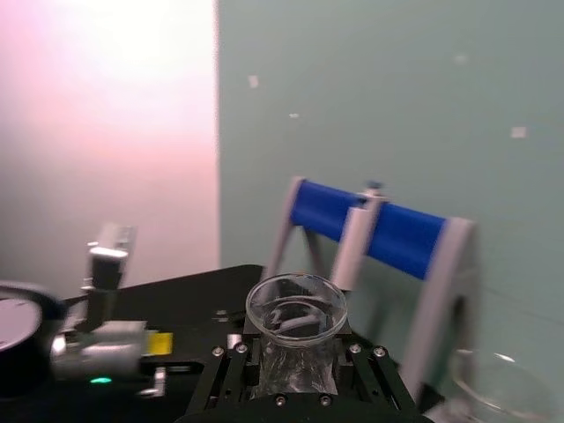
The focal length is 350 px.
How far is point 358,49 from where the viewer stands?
54.1 centimetres

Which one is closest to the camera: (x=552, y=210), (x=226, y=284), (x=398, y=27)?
(x=552, y=210)

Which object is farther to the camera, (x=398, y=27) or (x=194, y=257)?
(x=194, y=257)

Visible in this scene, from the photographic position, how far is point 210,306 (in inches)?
26.77

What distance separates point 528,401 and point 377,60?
46.2 cm

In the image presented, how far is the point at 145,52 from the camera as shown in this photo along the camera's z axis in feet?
2.945

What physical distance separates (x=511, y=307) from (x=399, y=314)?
169 millimetres

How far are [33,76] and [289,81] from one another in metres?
0.623

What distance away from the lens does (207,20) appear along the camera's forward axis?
0.934 meters

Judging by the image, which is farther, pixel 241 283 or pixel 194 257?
pixel 194 257

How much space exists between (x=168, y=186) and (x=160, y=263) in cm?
24.4

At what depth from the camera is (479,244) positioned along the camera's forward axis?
16.36 inches

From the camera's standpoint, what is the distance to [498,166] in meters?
0.387

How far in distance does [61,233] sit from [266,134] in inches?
24.79

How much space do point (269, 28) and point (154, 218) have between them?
0.610 metres

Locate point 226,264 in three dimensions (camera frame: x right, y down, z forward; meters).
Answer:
(-0.166, 0.167, 1.092)

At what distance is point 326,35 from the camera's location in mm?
599

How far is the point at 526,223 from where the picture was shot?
1.213 ft

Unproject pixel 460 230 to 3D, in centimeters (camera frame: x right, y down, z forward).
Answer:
(17.5, 1.8, 33.5)

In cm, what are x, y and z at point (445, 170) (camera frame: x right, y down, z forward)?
(21.2, -5.3, 44.3)

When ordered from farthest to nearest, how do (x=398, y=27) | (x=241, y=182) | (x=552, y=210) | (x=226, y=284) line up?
(x=241, y=182)
(x=226, y=284)
(x=398, y=27)
(x=552, y=210)

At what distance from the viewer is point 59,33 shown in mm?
820
